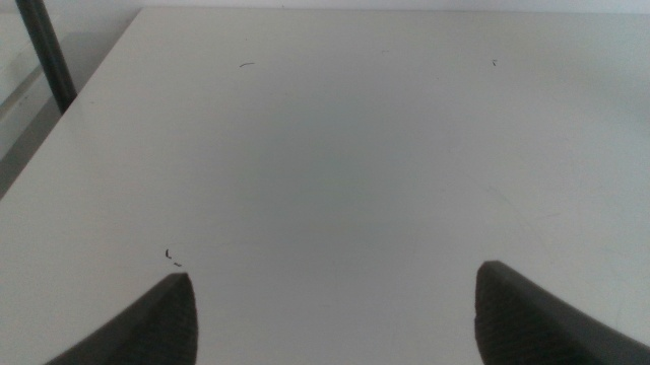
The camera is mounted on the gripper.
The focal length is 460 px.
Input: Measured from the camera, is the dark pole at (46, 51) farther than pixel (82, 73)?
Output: no
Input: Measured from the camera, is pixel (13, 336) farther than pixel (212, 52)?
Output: no
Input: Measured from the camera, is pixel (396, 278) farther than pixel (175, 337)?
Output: yes
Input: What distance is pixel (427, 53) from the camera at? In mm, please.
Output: roughly 507mm
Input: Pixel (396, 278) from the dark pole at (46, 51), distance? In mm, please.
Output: roughly 340mm
